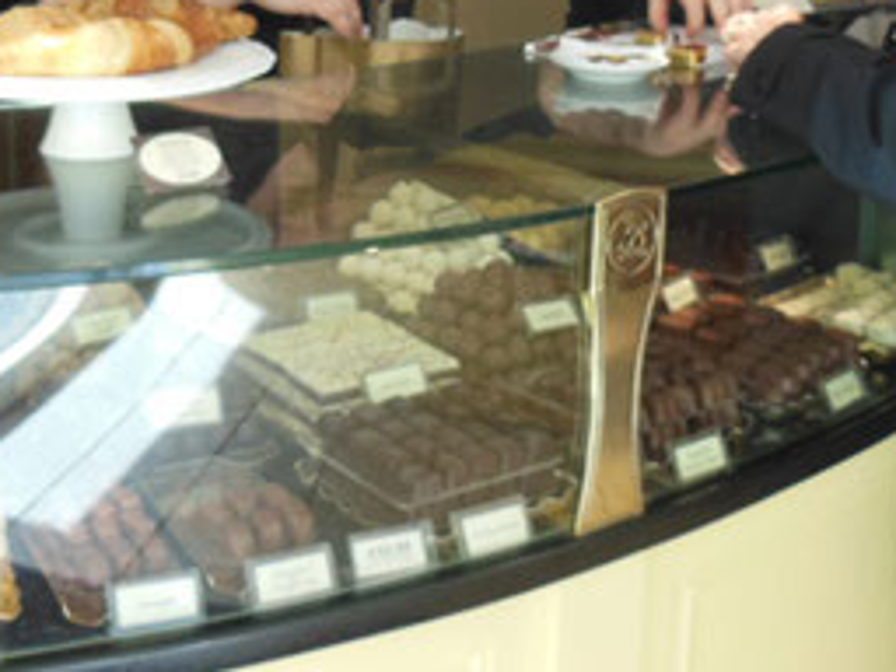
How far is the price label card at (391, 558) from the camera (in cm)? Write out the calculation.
Edges: (349, 562), (435, 547)
Actual span ≈ 8.6 cm
Span in the image = √((435 - 349)² + (562 - 547)²) = 87 px
Focal length ≈ 1640 px
Distance = focal length · actual span / span in the image = 1640 · 8.6 / 87 = 162.1 cm
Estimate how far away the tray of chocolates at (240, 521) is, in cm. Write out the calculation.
Edges: (182, 557), (288, 488)
Actual span ≈ 12.7 cm
Span in the image = √((288 - 182)² + (557 - 488)²) = 126 px
Distance = focal length · actual span / span in the image = 1640 · 12.7 / 126 = 165.3 cm
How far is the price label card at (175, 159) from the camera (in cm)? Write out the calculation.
Edges: (136, 163), (224, 158)
Actual span ≈ 9.4 cm
Span in the image = √((224 - 136)² + (163 - 158)²) = 88 px
Distance = focal length · actual span / span in the image = 1640 · 9.4 / 88 = 175.2 cm
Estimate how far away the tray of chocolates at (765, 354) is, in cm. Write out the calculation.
Edges: (645, 407), (857, 341)
Actual span ≈ 28.5 cm
Span in the image = √((857 - 645)² + (407 - 341)²) = 222 px
Distance = focal length · actual span / span in the image = 1640 · 28.5 / 222 = 210.5 cm
